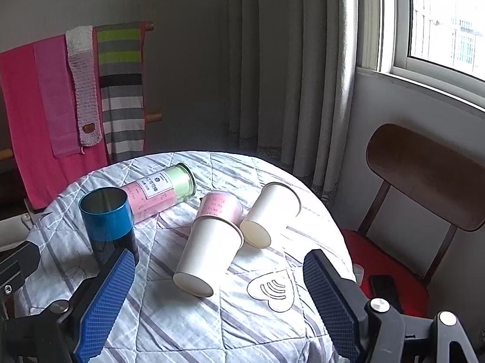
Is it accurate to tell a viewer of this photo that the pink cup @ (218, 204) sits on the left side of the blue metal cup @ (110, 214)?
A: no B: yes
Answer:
A: no
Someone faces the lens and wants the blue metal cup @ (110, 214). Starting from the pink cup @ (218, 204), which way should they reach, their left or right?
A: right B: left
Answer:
A: right
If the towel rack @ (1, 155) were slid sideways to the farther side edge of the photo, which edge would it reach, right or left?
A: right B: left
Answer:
A: right
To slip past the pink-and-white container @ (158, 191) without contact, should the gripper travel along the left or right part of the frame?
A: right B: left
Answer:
A: right
